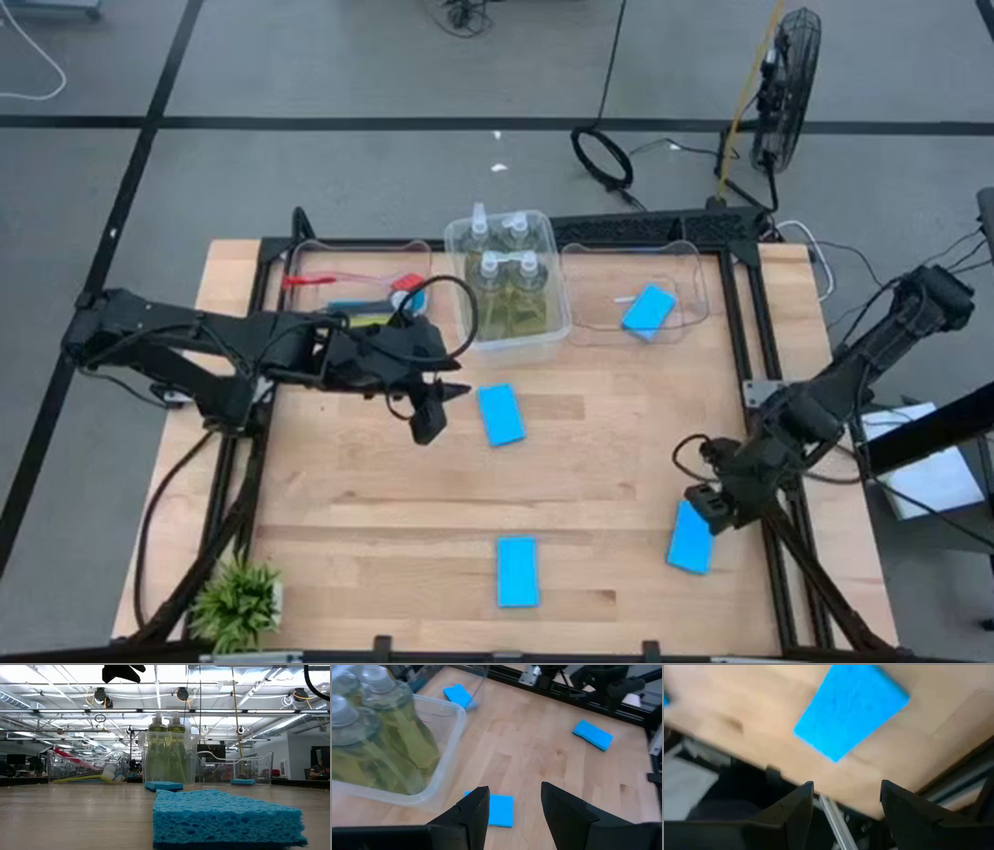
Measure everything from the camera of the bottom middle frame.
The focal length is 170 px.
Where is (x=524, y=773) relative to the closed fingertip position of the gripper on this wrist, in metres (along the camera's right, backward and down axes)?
(0.052, -0.296, 0.017)

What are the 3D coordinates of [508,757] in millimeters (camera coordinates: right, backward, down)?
(25, -426, -4)

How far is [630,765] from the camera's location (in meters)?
0.45

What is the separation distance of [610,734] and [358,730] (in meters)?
0.57

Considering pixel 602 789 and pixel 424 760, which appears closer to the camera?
pixel 424 760

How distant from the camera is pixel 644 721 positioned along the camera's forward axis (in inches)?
21.07

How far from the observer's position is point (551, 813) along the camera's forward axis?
88 mm

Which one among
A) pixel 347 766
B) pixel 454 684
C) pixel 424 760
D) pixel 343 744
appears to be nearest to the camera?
pixel 343 744

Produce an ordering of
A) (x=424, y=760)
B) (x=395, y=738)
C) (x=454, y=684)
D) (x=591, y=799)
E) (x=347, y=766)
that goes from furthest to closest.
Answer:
(x=454, y=684)
(x=591, y=799)
(x=424, y=760)
(x=395, y=738)
(x=347, y=766)

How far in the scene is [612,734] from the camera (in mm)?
510

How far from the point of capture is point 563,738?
48.0 centimetres

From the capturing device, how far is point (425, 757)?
326mm

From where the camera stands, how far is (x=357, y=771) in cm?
21.4

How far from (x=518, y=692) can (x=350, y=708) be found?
0.48m

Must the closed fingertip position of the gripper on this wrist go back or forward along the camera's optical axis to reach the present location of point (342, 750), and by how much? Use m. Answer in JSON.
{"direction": "forward", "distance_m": 0.072}

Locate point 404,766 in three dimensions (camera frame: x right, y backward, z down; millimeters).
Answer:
(-154, -270, 12)

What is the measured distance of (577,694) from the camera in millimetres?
550

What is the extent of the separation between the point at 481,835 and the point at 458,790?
0.30m

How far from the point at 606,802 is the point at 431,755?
40.7 cm

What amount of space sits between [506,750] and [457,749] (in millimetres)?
125

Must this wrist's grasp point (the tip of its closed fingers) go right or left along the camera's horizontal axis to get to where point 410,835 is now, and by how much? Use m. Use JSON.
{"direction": "left", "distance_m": 0.029}

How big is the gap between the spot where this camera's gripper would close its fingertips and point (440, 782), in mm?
144

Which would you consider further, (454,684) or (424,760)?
(454,684)

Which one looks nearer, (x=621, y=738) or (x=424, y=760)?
(x=424, y=760)

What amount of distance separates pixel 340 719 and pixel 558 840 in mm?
229

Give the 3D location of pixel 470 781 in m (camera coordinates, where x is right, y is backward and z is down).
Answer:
(-0.062, -0.380, 0.052)

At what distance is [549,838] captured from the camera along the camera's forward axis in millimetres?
334
